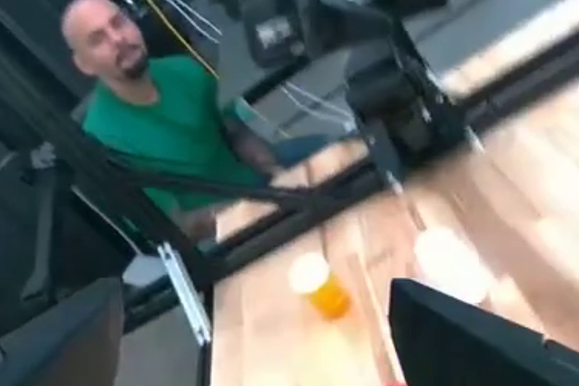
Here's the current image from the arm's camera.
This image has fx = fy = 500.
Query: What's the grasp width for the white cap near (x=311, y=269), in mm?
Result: Approximately 46 mm
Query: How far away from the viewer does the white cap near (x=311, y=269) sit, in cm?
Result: Approximately 55.4 cm
